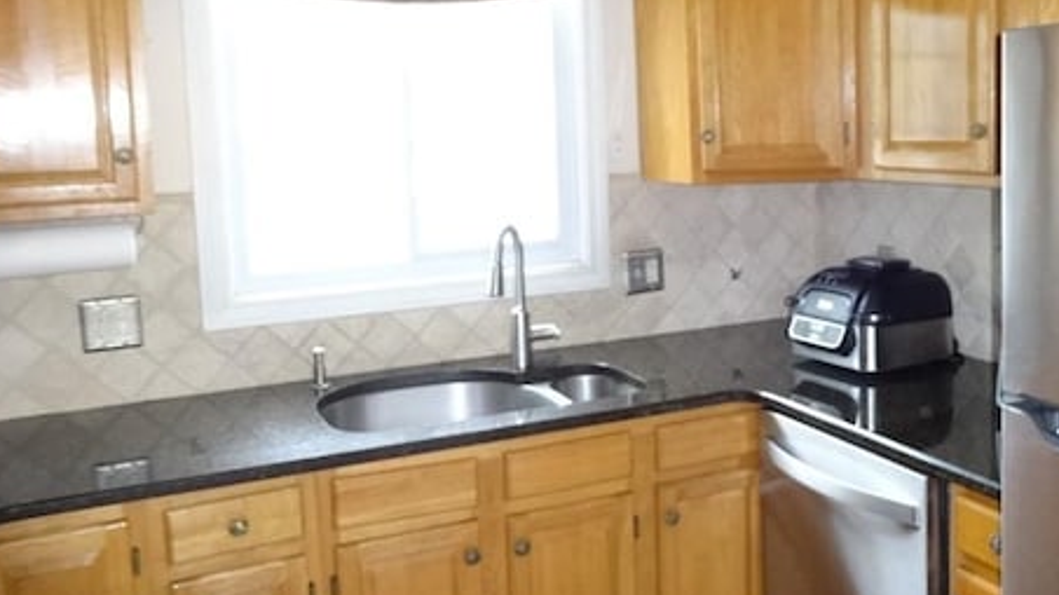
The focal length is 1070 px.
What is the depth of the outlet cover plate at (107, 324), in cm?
240.8
